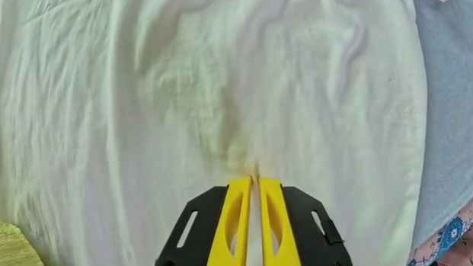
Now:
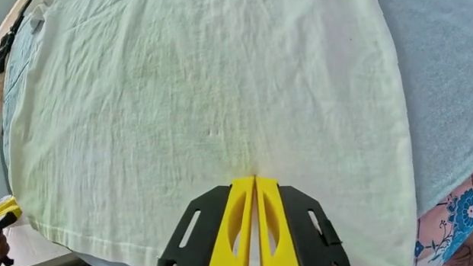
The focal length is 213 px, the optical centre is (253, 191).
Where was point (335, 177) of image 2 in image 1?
[368, 225]
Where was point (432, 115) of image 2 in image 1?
[444, 162]
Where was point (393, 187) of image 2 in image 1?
[406, 228]
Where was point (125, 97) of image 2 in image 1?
[141, 134]
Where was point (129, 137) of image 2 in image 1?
[158, 186]
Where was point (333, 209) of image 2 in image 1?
[362, 249]
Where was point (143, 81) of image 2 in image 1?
[165, 115]
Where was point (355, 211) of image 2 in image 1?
[377, 248]
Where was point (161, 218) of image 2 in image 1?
hidden
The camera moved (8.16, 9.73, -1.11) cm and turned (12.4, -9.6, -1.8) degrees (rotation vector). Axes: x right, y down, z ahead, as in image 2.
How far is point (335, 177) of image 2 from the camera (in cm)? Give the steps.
Match in image 1: (368, 225)
Lens distortion: too large to triangulate
Depth by eye ≈ 18.7 cm
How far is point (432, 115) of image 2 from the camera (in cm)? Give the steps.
Match in image 1: (444, 162)
Lens distortion: too large to triangulate
Depth by eye ≈ 18.0 cm
